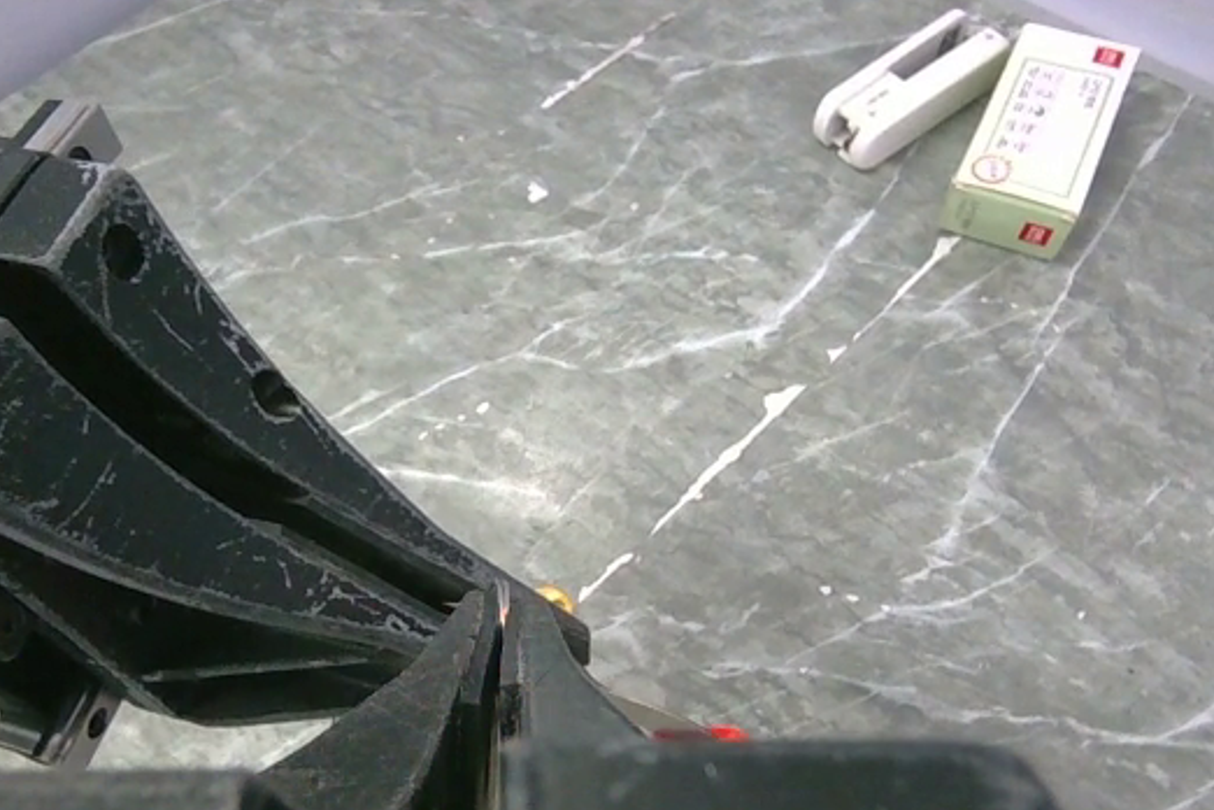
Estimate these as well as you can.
Q: How wide does the small box measure, in inches?
A: 2.1 inches
Q: Judging from the image, how far is the small box @ (1024, 178) from the white stapler @ (947, 66), in inches?
A: 3.4 inches
Q: Find the true width of the white stapler. Report lengths in inches.
A: 1.7 inches
Q: I'm curious how long the white stapler is. Report lengths in inches.
A: 4.0 inches
